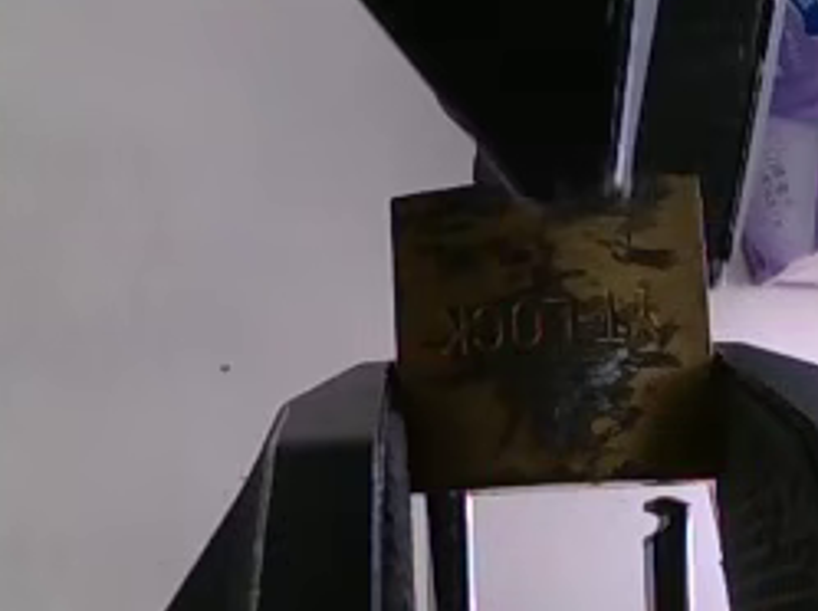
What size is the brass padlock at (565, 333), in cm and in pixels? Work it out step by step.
Physical size ≈ 2.3 cm
Endpoints: (400, 342), (708, 326)
Apparent size = √((708 − 400)² + (342 − 326)²) = 308 px
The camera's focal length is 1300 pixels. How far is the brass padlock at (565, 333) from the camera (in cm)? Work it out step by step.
Distance = focal length × physical size / apparent size = 1300 × 2.3 / 308 = 9.7 cm
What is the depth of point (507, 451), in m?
0.095
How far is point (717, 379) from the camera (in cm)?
9.6
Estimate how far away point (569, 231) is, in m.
0.100
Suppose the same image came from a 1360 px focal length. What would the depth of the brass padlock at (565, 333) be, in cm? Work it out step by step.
Distance = focal length × physical size / apparent size = 1360 × 2.3 / 308 = 10.2 cm
